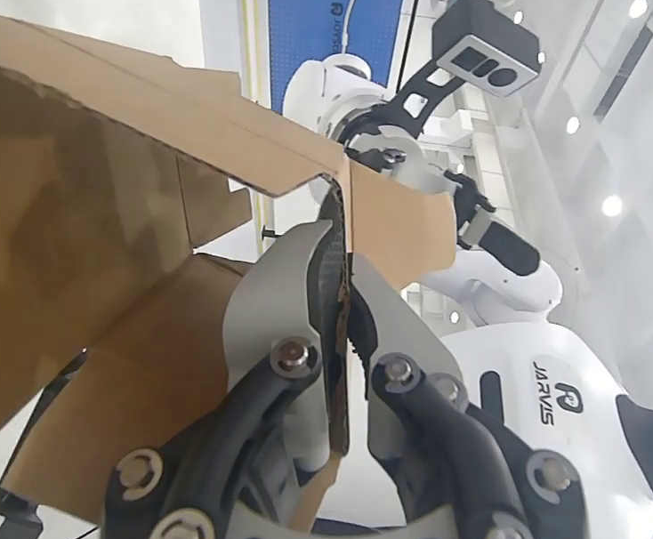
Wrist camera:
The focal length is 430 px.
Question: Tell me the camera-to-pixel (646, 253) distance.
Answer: about 14.4 ft

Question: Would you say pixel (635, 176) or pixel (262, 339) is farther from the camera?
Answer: pixel (635, 176)

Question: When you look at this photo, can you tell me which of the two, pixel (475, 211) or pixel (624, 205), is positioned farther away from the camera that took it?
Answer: pixel (624, 205)

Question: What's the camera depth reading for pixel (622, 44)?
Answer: about 15.2 ft

